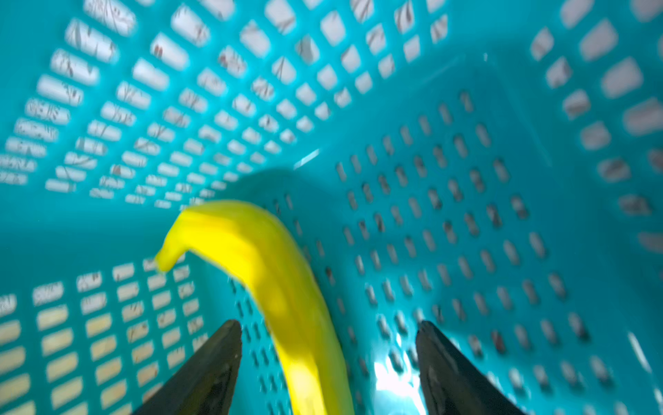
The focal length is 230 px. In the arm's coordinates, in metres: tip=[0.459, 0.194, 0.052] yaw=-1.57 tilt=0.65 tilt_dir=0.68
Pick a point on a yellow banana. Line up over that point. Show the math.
Yellow banana: at (236, 235)
Where the gripper would land: (351, 306)
Error right in the picture ≈ -0.041 m
Error up in the picture ≈ 0.037 m
Picture right, in the arm's axes = (cos(yaw), sin(yaw)) = (cos(-1.57), sin(-1.57)) = (0.001, -1.000)
Picture up, in the arm's axes = (-sin(yaw), cos(yaw)) = (1.000, 0.001)
Move = error right * picture right + error up * picture up = -0.041 * (0.001, -1.000) + 0.037 * (1.000, 0.001) = (0.037, 0.041) m
Goal = tip + move = (0.459, 0.194) + (0.037, 0.041) = (0.496, 0.235) m
Length of the move = sqrt(0.037^2 + 0.041^2) = 0.055 m
Already lined up (within 0.02 m)? 0.055 >= 0.02, so no
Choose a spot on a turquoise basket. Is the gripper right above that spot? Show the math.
Turquoise basket: at (445, 139)
Where the gripper would land: (351, 306)
Error right in the picture ≈ 0.044 m
Error up in the picture ≈ 0.076 m
Picture right, in the arm's axes = (cos(yaw), sin(yaw)) = (cos(-1.57), sin(-1.57)) = (0.001, -1.000)
Picture up, in the arm's axes = (-sin(yaw), cos(yaw)) = (1.000, 0.001)
Move = error right * picture right + error up * picture up = 0.044 * (0.001, -1.000) + 0.076 * (1.000, 0.001) = (0.076, -0.044) m
Goal = tip + move = (0.459, 0.194) + (0.076, -0.044) = (0.535, 0.150) m
Length of the move = sqrt(0.076^2 + (-0.044)^2) = 0.088 m
Lined up (within 0.02 m)? 0.088 >= 0.02, so no
